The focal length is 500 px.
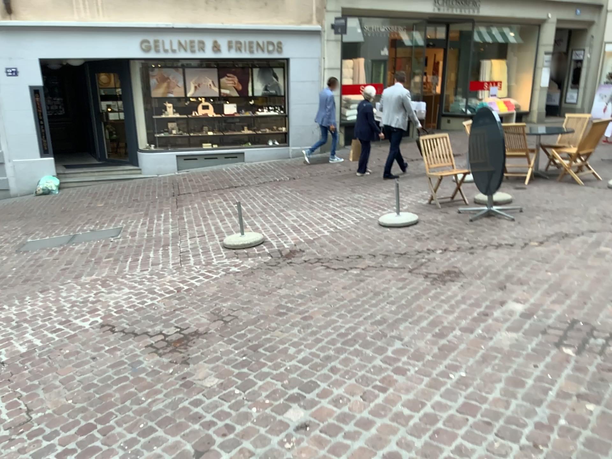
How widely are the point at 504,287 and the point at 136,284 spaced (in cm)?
316

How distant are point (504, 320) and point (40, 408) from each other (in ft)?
9.04

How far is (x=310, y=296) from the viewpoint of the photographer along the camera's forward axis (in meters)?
3.89

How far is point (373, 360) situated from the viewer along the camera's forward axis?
283cm

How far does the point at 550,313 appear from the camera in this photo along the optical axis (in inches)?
126

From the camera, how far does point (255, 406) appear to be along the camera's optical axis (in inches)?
99.1

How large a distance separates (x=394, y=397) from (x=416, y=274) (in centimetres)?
176

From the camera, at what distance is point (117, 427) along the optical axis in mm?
2465

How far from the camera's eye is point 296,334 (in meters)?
3.26

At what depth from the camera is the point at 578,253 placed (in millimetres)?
4230

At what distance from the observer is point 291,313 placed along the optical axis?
11.9 ft

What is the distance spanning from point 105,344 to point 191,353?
710 mm

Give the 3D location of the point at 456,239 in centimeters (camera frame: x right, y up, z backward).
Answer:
(153, -9, -494)

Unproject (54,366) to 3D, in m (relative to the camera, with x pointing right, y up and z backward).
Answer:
(-1.58, -0.87, -3.23)

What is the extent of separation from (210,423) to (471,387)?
1291 mm

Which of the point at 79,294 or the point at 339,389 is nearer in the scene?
the point at 339,389

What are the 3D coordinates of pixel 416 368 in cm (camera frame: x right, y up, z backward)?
(62, -75, -271)

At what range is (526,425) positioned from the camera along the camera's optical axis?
7.13ft

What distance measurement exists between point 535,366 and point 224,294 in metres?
2.41
